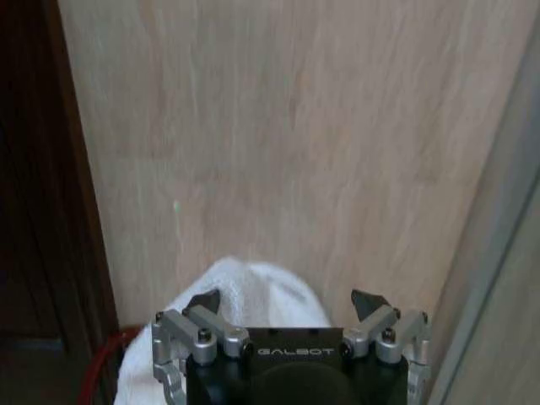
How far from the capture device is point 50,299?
555 millimetres

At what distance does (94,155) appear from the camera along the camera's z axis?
0.353 metres

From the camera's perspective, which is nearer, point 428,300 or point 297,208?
point 297,208

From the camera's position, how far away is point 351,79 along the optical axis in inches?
13.00

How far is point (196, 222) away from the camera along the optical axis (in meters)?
0.391

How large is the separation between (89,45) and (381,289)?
47.4 centimetres

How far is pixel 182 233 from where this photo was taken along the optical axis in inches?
15.60

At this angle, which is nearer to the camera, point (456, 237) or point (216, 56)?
point (216, 56)

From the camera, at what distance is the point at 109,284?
0.421m

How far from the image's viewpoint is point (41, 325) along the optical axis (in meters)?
0.585

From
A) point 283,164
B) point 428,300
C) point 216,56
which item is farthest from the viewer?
point 428,300

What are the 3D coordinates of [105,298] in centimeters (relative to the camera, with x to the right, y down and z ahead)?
(-26.0, 10.5, 41.8)

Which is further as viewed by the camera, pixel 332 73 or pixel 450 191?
pixel 450 191

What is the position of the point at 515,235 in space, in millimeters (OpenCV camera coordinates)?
(315, 27, 349)

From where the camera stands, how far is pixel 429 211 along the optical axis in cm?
39.4

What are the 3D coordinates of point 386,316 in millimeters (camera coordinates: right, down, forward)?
(65, 47, 155)

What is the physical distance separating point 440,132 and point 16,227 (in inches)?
28.14

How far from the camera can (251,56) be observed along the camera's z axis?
318mm

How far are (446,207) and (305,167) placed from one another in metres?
0.214

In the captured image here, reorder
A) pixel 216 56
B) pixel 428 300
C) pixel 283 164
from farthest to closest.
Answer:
pixel 428 300
pixel 283 164
pixel 216 56

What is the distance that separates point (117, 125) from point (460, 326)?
0.543 m

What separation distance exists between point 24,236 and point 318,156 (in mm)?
550

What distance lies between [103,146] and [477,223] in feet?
1.673
